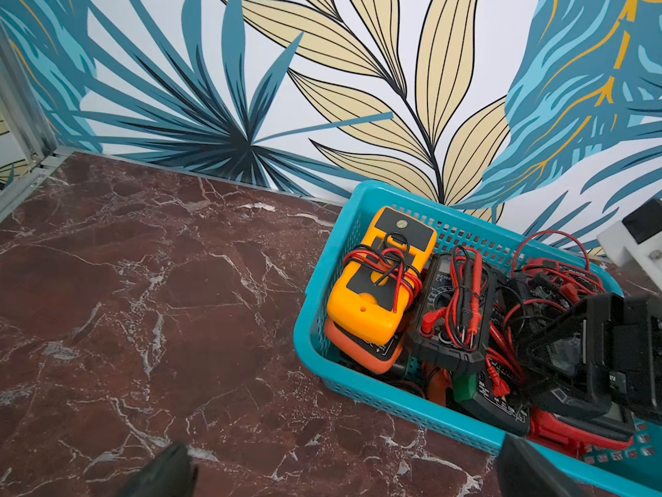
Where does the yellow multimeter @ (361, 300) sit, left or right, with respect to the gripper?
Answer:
right
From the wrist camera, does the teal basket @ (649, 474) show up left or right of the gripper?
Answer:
right
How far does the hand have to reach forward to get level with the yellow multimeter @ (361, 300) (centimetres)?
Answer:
17.0 centimetres
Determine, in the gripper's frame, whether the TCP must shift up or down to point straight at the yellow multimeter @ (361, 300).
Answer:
down
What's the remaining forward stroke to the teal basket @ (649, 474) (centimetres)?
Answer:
11.3 centimetres
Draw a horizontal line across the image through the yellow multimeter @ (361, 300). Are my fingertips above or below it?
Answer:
below
